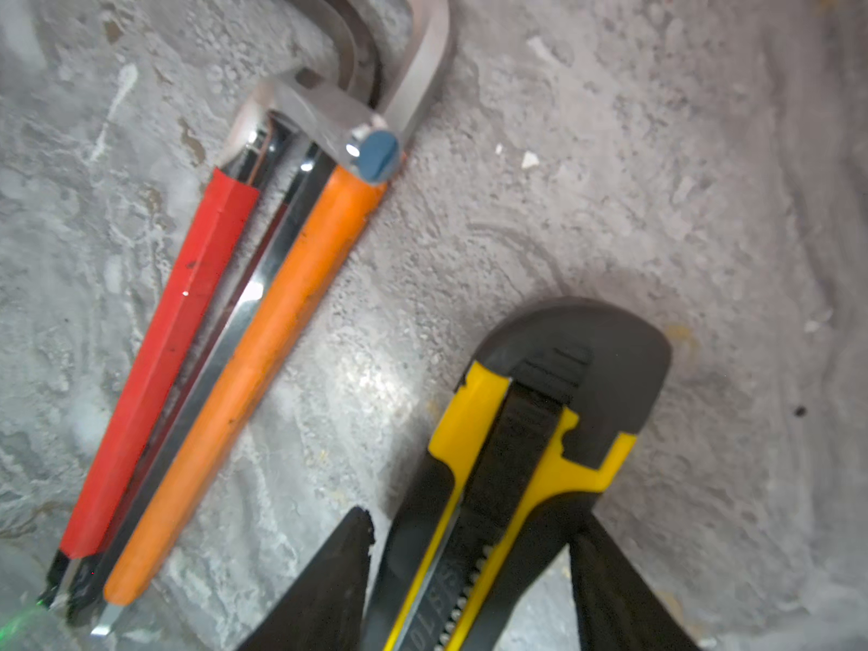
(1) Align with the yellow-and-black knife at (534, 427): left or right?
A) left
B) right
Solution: B
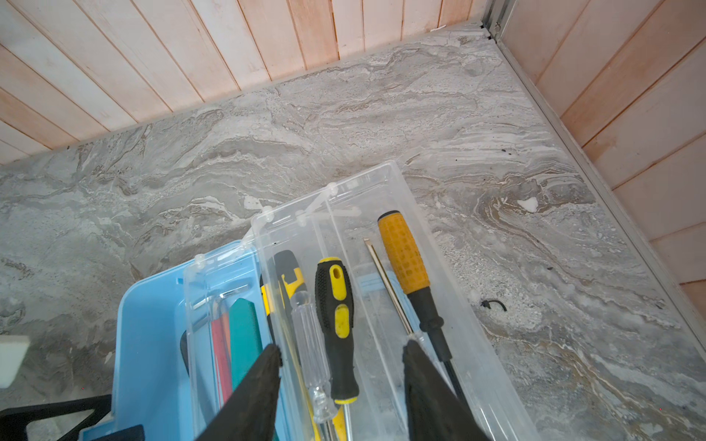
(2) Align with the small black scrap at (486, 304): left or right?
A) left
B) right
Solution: B
